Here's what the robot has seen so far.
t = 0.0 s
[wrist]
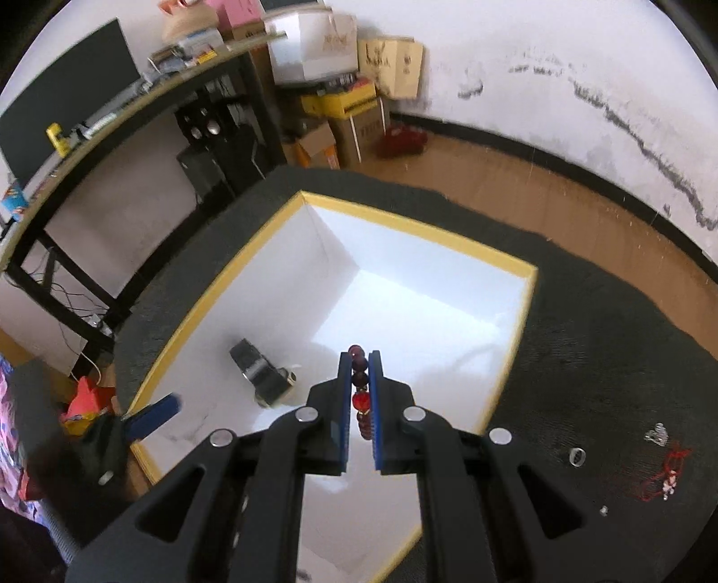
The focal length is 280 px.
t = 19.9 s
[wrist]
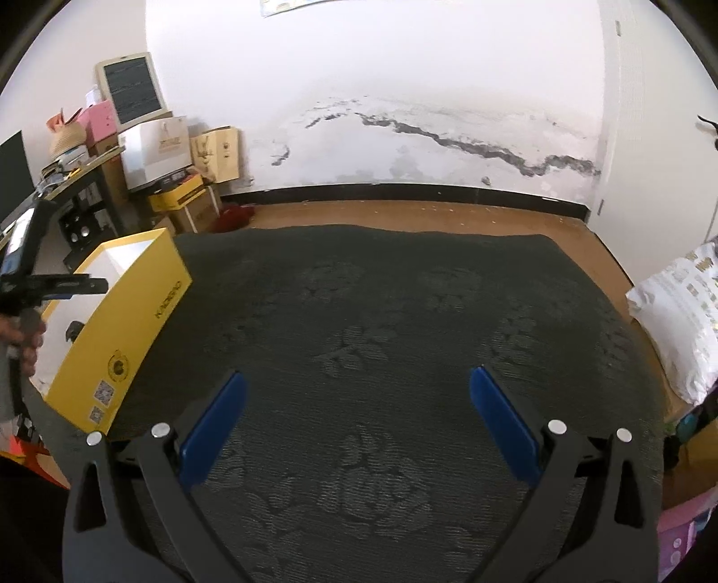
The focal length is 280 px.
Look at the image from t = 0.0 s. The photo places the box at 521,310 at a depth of 174 mm.
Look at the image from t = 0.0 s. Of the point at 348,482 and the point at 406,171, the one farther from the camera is the point at 406,171.
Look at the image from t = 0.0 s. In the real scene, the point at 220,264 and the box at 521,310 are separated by 406 mm, point to point.
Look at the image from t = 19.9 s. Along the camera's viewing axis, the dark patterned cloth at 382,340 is 297 mm out.
